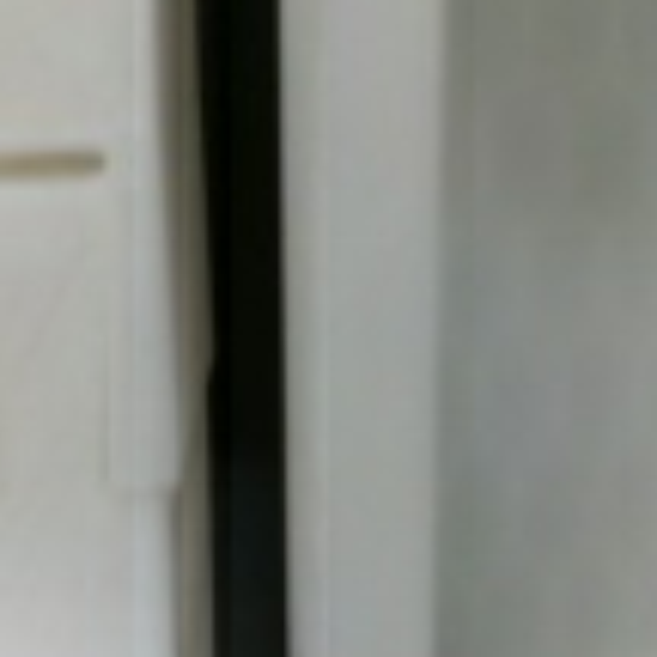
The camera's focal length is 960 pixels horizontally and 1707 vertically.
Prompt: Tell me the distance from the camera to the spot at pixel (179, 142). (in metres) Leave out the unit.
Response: 0.082

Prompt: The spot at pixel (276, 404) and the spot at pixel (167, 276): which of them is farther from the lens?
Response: spot at pixel (276, 404)

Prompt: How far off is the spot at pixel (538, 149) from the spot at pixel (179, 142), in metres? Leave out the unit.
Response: 0.030

